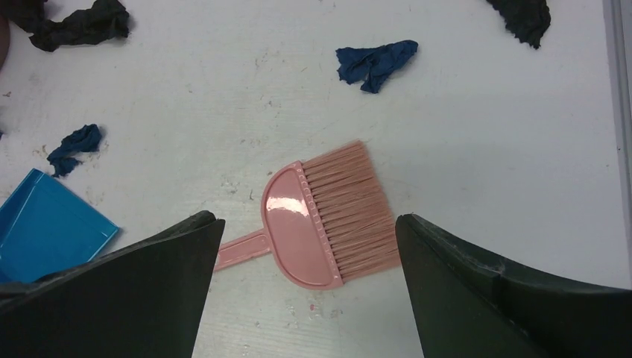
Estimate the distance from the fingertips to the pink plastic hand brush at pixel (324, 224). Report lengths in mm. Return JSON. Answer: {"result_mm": 151}
